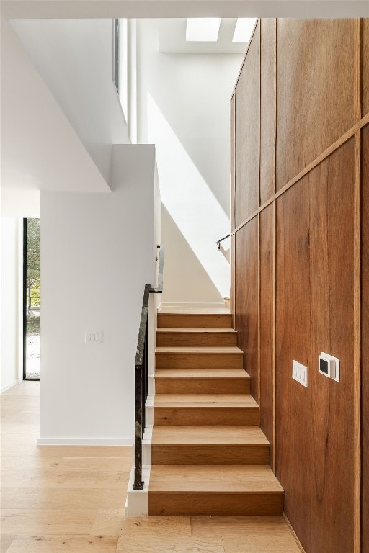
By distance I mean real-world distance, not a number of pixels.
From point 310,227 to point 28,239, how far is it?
5474 mm

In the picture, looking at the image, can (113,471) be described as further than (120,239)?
No

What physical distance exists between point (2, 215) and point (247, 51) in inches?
150

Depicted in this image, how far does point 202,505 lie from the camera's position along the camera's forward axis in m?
2.51

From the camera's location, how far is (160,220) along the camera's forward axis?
18.7 ft

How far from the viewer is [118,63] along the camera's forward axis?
16.0 feet

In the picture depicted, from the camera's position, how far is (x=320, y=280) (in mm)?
1867

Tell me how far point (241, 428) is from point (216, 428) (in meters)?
0.19

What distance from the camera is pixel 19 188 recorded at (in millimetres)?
3836

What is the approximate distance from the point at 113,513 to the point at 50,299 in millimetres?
1928

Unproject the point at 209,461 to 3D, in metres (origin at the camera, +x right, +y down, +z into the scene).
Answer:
(0.17, 1.28, 2.83)

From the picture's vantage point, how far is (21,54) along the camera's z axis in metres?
1.56

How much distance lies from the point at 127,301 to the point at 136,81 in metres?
4.27

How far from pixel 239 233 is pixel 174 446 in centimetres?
216

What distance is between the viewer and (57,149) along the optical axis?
2.62 m

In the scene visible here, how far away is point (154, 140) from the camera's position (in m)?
6.46

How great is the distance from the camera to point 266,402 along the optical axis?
2.88 m

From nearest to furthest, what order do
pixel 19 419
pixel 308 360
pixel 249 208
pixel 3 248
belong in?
pixel 308 360 → pixel 249 208 → pixel 19 419 → pixel 3 248

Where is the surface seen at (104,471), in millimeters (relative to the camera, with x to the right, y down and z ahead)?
(-629, 1531, 3209)

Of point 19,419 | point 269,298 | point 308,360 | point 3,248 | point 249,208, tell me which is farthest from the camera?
point 3,248

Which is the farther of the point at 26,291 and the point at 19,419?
the point at 26,291

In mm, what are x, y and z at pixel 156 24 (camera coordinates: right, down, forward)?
(-438, -3889, 6316)

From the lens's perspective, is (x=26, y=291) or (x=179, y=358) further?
(x=26, y=291)
